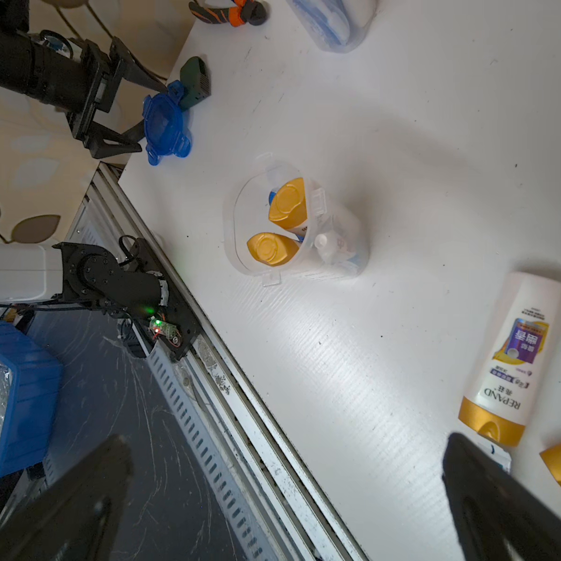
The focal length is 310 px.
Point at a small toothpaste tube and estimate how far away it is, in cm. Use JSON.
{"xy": [533, 300], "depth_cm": 22.5}
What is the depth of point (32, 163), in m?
0.55
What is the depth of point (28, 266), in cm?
32.1
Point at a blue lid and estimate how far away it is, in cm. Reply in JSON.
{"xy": [169, 139], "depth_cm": 48.0}
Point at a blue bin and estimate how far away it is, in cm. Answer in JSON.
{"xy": [35, 367], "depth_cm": 56.9}
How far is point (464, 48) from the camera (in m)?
0.28
